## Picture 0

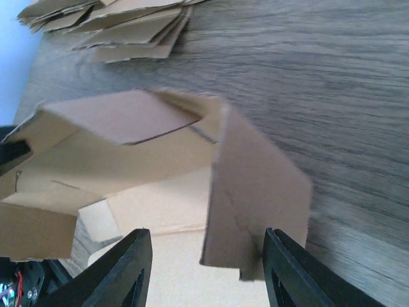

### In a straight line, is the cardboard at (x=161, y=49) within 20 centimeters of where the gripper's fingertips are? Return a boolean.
False

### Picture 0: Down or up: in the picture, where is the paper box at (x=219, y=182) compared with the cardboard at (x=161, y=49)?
Down

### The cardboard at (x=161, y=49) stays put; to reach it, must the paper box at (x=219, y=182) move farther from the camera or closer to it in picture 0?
Farther

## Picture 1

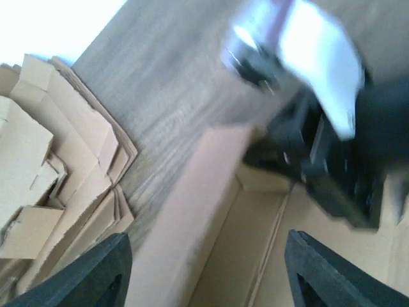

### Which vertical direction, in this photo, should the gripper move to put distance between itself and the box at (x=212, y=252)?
Up

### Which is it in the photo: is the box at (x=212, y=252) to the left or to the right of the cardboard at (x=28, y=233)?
Right

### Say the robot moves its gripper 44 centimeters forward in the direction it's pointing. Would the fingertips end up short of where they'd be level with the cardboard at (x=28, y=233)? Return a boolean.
False

